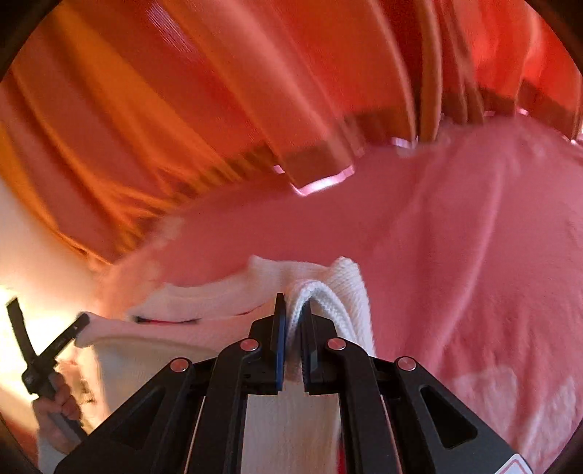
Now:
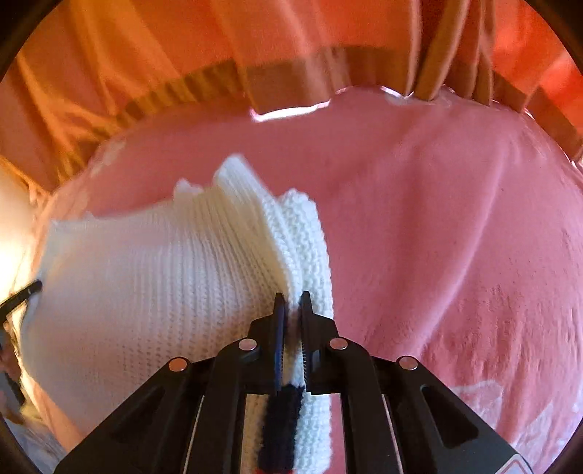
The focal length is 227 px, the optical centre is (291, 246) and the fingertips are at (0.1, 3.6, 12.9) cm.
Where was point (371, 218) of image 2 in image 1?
[396, 268]
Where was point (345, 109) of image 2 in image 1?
[367, 172]
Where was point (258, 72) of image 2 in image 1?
[292, 158]
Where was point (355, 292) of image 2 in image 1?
[389, 322]
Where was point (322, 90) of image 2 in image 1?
[346, 160]
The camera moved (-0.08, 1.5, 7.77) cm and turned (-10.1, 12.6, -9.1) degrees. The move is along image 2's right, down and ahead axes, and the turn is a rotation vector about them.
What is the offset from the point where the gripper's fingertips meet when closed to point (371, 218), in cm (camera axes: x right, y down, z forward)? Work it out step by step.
Match in image 1: (396, 268)
Lens distortion: too large to triangulate
Depth by eye ≈ 16.1 cm
Right of the camera ≈ 5.9 cm
Down from the camera ≈ -2.1 cm
Offset = (right, down, depth) − fingertips = (5.9, -2.1, 16.1) − (0.1, 3.6, 12.9) = (5.8, -5.7, 3.2) cm
Is that point where the fingertips would close? no
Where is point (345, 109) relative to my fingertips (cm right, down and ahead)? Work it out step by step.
Match in image 1: (367, 172)
Lens distortion: too large to triangulate
Depth by eye ≈ 23.4 cm
Right of the camera ≈ 6.6 cm
Down from the camera ≈ -16.6 cm
Offset = (right, down, depth) − fingertips = (6.6, -16.6, 23.4) − (0.1, 3.6, 12.9) = (6.5, -20.2, 10.5) cm
Is that point where the fingertips would close? no
